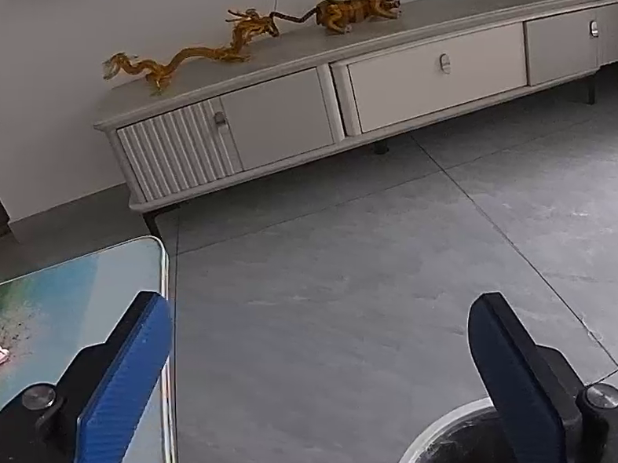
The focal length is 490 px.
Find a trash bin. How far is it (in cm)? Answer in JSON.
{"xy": [461, 453], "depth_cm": 46.9}
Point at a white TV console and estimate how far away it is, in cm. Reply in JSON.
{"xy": [312, 92], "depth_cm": 126.8}
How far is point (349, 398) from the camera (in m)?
0.80
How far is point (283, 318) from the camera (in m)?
1.01
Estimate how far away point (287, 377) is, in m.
0.87
